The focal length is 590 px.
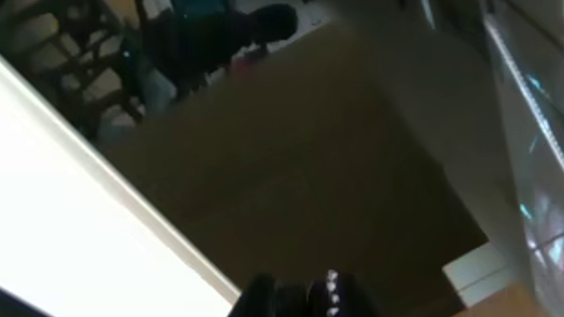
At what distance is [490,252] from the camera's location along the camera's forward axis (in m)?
1.11

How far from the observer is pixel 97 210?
0.61 metres

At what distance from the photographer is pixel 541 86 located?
350.2 centimetres

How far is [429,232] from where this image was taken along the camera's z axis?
117.4 cm

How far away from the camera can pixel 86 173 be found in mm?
583

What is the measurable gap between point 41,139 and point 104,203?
0.338 ft

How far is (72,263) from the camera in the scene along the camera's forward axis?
65.2 cm

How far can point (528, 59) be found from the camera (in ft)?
11.43

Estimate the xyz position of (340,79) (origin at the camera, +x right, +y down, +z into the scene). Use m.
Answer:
(0.152, -0.207, 1.524)

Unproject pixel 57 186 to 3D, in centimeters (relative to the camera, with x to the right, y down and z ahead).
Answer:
(-21.2, 2.5, 57.5)

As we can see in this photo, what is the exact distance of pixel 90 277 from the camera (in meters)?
0.68

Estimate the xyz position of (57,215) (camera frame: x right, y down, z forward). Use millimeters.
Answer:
(-220, 55, 600)

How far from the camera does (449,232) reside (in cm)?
115.7
